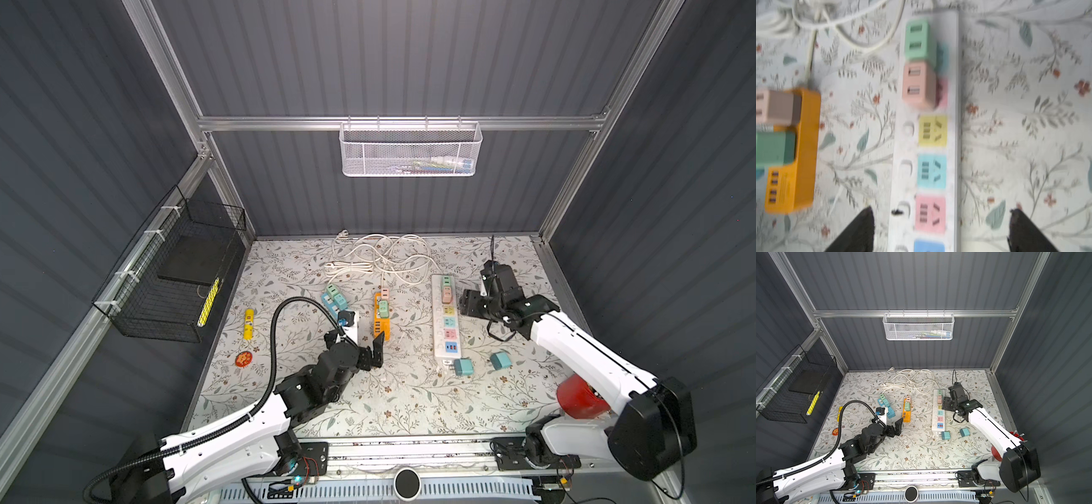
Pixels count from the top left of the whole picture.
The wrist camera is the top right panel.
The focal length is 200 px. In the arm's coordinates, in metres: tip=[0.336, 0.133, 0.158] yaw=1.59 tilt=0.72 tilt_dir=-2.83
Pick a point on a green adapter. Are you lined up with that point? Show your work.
Green adapter: at (917, 39)
Where the gripper would land if lowered straight down: (970, 178)
Offset right in the image: about -0.042 m
Offset up in the image: about 0.134 m
Image right, in the arm's axes = (cos(yaw), sin(yaw)) = (cos(1.59), sin(1.59)) = (-0.019, 1.000)
Image up, in the arm's axes = (-sin(yaw), cos(yaw)) = (-1.000, -0.019)
Move = offset right * image right + offset up * image up = -0.042 * (-0.019, 1.000) + 0.134 * (-1.000, -0.019) = (-0.133, -0.045) m
Target = tip + move = (0.336, 0.133) + (-0.133, -0.045) = (0.203, 0.088) m
Distance to move = sqrt((-0.133)^2 + (-0.045)^2) = 0.140 m
Lined up (within 0.02 m)? 0.140 >= 0.02, so no
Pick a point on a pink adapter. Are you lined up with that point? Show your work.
Pink adapter: at (918, 83)
Where the gripper would land if lowered straight down: (970, 178)
Offset right in the image: about -0.040 m
Offset up in the image: about 0.091 m
Image right, in the arm's axes = (cos(yaw), sin(yaw)) = (cos(1.59), sin(1.59)) = (-0.019, 1.000)
Image up, in the arm's axes = (-sin(yaw), cos(yaw)) = (-1.000, -0.019)
Move = offset right * image right + offset up * image up = -0.040 * (-0.019, 1.000) + 0.091 * (-1.000, -0.019) = (-0.090, -0.042) m
Target = tip + move = (0.336, 0.133) + (-0.090, -0.042) = (0.246, 0.091) m
Distance to move = sqrt((-0.090)^2 + (-0.042)^2) = 0.099 m
Lined up (within 0.02 m)? 0.099 >= 0.02, so no
